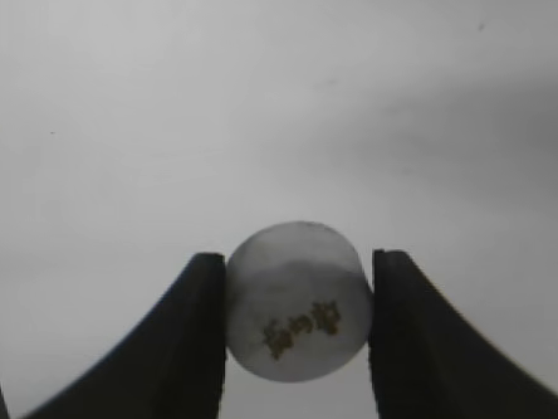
From the cap located at (298, 301) to pixel (206, 345) it is 21 millimeters.
Measured from the camera, pixel (329, 88) is 242 millimeters away.
Of the cap located at (298, 301) and pixel (523, 354), the one in front from the camera's view is the cap located at (298, 301).
From the viewpoint of this photo, pixel (192, 373) is 88 millimeters away.
